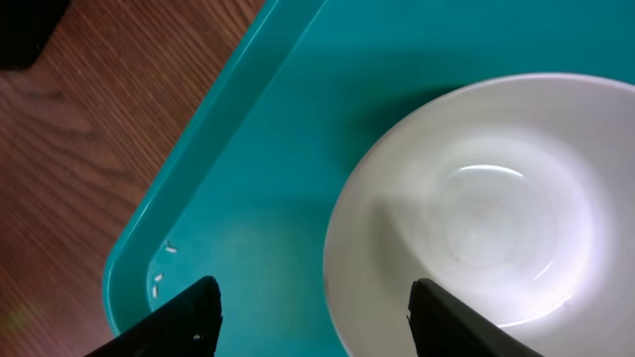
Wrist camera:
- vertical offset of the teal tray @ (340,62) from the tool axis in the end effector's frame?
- Should be 5.8cm up.
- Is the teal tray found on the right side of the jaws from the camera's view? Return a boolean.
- true
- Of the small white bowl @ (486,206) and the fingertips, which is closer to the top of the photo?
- The small white bowl @ (486,206) is closer to the top edge than the fingertips.
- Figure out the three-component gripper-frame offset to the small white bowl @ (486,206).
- 7.1cm right, 0.5cm up and 4.4cm forward in the gripper frame.
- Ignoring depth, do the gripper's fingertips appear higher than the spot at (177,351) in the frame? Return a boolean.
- True.
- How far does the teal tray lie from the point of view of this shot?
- Depth: 14.4cm.
